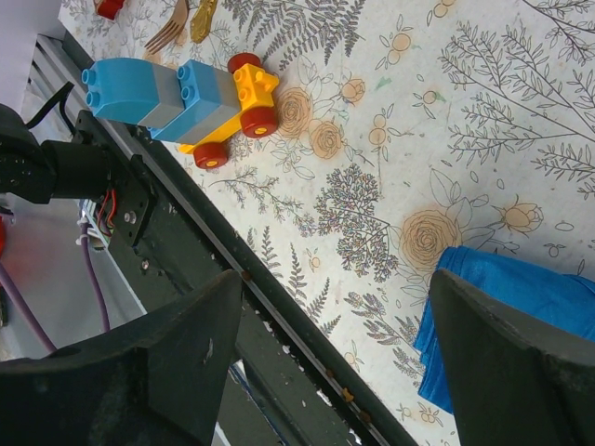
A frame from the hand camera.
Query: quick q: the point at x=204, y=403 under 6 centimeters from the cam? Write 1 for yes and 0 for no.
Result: 0
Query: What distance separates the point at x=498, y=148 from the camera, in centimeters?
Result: Around 21.5 centimeters.
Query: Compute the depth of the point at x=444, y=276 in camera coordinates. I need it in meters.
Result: 0.129 meters from the camera.
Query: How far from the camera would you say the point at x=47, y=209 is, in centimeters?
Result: The depth is 63.4 centimeters.
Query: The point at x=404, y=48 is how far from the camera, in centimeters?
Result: The point at x=404, y=48 sits about 25.1 centimeters away.
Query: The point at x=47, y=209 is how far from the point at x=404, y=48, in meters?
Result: It's about 0.589 meters.
